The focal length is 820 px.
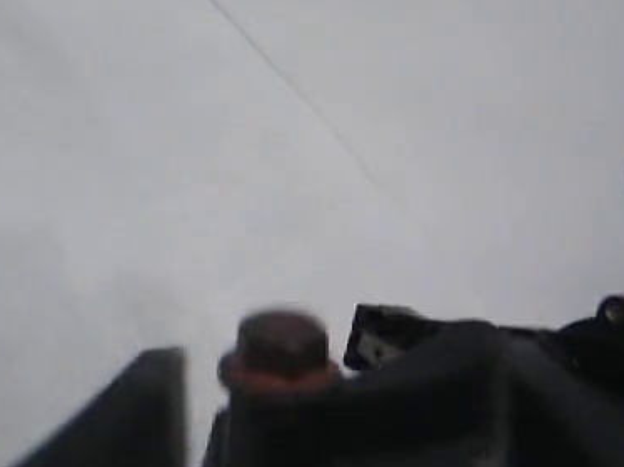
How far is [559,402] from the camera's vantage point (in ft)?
0.32

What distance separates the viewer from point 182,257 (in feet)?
1.64

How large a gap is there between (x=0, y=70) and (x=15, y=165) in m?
0.07

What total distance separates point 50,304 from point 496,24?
1.221 ft

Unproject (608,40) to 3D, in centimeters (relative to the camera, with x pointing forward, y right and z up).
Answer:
(56.2, 20.5, 13.4)

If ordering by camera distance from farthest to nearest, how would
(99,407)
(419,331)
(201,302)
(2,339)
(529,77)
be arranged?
(529,77) → (201,302) → (2,339) → (419,331) → (99,407)

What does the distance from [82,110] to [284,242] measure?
0.16 meters

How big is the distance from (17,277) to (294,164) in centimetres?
28.0

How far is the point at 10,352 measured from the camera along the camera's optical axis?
38.7cm

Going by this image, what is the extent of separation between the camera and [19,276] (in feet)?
1.36

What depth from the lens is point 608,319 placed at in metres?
0.19

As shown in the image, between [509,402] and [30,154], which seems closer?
[509,402]

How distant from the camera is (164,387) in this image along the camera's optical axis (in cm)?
10.6

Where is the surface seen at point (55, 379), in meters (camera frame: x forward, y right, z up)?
(0.395, -0.119, -0.068)

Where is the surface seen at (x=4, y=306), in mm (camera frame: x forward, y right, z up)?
(399, -146, -34)

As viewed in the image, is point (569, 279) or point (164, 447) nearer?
point (164, 447)

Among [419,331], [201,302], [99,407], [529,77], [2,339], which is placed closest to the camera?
[99,407]

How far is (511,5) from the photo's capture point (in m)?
0.59

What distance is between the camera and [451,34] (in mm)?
616

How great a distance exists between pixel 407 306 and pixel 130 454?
0.55 m

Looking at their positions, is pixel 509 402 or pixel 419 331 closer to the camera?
pixel 509 402

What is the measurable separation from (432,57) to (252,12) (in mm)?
168

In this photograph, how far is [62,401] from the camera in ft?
1.28
